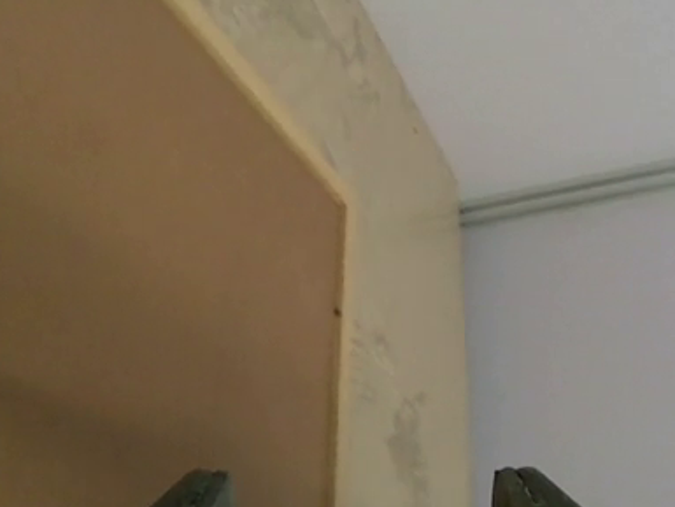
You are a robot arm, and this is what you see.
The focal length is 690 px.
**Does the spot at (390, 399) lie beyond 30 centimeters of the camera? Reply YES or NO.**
YES.

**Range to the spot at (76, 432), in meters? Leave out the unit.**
0.251

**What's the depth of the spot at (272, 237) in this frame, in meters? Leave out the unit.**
0.410

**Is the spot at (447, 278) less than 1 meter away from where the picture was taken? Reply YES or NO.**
YES.

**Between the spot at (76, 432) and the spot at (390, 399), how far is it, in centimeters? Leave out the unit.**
34.6

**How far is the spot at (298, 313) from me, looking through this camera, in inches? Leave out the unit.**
16.6

